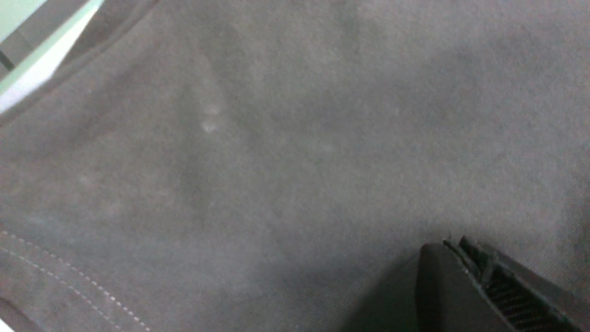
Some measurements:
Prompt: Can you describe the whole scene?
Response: A grey-brown piece of fabric fills most of the view, with two curved lines of light stitching at the lower left. A dark, ridged gripper tip reaches in from the lower right. A bright white and pale green area shows at the upper left corner.

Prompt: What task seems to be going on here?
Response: The robot or gripper seems to be handling a piece of grey cloth, perhaps to move or fold it.

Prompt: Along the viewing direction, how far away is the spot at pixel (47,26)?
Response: ~14.9 centimetres.

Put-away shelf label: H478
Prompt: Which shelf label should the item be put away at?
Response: It should go to the shelf labelled H478.

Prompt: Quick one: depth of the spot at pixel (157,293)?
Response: ~14.4 centimetres.

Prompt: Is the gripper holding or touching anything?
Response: The gripper tip is right by the grey fabric and seems to be touching it, but it isn't clear whether it is gripping it.

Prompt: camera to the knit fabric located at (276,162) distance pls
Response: ~14.8 centimetres.

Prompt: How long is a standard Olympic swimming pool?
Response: A standard Olympic swimming pool is 50 metres long.

